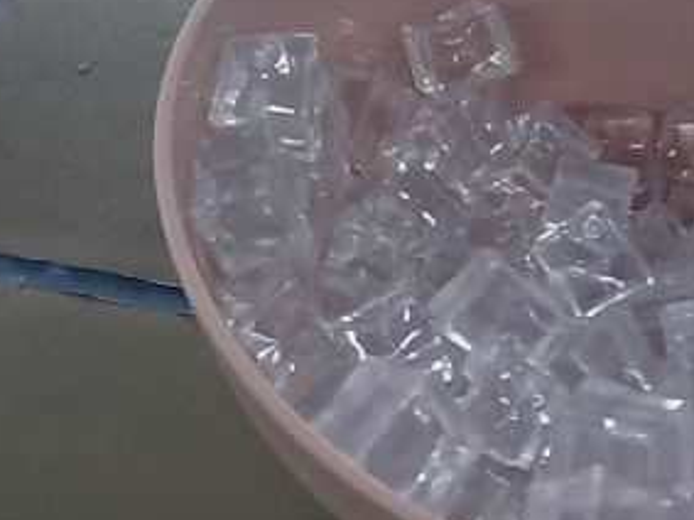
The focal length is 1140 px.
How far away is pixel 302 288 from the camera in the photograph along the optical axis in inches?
9.56

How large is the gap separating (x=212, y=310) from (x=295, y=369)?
0.028 meters

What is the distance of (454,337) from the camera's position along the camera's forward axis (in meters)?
0.245

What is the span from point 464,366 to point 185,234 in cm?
6.5

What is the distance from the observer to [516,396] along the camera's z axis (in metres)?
0.235

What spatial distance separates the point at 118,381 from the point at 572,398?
0.423ft

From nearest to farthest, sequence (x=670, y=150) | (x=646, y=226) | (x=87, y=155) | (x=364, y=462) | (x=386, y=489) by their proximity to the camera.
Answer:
(x=386, y=489)
(x=364, y=462)
(x=646, y=226)
(x=670, y=150)
(x=87, y=155)

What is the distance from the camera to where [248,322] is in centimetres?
23.0

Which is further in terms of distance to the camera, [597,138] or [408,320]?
[597,138]

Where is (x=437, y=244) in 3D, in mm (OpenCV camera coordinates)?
(22, -4, 276)

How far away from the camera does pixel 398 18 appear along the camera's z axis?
0.304 metres

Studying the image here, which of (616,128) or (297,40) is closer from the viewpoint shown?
(297,40)

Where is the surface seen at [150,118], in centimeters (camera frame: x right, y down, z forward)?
(-6.2, -4.4, 36.1)

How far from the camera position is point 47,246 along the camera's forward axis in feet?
1.083

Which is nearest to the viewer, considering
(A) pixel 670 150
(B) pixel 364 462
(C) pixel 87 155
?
(B) pixel 364 462

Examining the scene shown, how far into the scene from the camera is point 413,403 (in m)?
0.220

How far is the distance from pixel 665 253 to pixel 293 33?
0.107m

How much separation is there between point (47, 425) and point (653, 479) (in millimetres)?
158

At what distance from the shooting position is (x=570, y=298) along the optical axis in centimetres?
25.9

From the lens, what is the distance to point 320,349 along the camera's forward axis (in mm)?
234

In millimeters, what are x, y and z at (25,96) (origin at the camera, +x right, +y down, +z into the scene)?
(-101, -51, 362)

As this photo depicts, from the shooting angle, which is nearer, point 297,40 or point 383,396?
point 383,396
